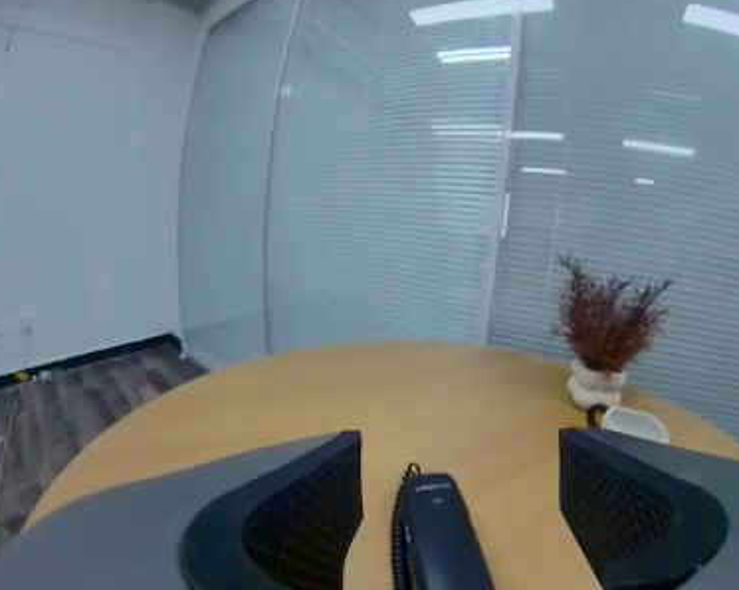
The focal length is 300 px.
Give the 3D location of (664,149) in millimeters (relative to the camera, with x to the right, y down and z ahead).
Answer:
(721, -382, 471)

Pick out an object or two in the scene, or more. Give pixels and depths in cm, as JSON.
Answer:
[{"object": "small white ceramic cup", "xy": [631, 422], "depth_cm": 29.3}]

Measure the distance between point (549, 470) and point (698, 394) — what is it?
0.680m

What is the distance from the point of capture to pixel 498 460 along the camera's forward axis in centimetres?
33.4

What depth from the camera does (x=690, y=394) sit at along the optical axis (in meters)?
0.496

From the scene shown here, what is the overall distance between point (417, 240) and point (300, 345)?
73.8cm

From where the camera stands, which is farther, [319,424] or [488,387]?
[488,387]

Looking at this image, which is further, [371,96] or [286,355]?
[371,96]

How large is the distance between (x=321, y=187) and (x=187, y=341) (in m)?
1.657

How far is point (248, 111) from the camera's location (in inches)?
54.36

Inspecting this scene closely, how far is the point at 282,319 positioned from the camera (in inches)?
55.29

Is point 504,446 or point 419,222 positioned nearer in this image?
point 504,446

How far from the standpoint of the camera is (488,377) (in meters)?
0.563

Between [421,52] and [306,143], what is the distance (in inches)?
22.36

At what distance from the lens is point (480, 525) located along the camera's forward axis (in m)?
0.245

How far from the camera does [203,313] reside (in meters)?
1.877

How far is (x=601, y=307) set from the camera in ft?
1.276

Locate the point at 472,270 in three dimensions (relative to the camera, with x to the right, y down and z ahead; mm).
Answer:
(303, -74, 849)
